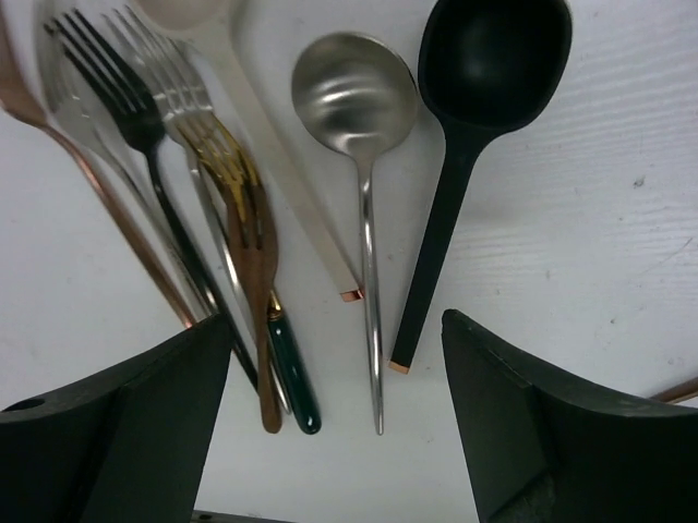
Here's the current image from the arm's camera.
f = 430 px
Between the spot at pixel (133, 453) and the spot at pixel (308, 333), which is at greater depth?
Of the spot at pixel (133, 453) and the spot at pixel (308, 333), the one farther from the camera is the spot at pixel (308, 333).
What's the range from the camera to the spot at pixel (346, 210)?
The spot at pixel (346, 210) appears at a camera distance of 0.198 metres.
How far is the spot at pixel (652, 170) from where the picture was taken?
The spot at pixel (652, 170) appears at a camera distance of 0.162 metres.
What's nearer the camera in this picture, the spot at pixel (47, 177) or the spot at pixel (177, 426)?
Looking at the spot at pixel (47, 177) and the spot at pixel (177, 426), what sits nearer the lens is the spot at pixel (177, 426).
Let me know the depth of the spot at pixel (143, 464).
In this image, the depth of the spot at pixel (143, 464) is roughly 0.086 metres.
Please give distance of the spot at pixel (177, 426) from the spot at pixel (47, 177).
The spot at pixel (177, 426) and the spot at pixel (47, 177) are 0.199 metres apart.
